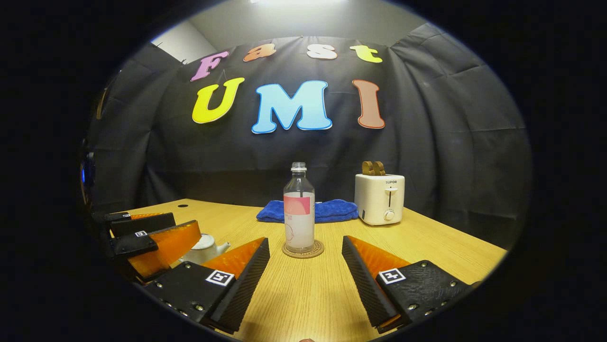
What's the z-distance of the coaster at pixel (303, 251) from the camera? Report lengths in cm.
25.5 centimeters
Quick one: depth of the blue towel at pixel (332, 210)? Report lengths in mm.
471 millimeters
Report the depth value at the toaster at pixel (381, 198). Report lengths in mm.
363 millimeters
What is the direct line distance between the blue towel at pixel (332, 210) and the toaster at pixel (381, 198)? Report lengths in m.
0.168 meters
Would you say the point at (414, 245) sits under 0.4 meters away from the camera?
yes
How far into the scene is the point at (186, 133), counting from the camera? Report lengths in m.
0.675 meters
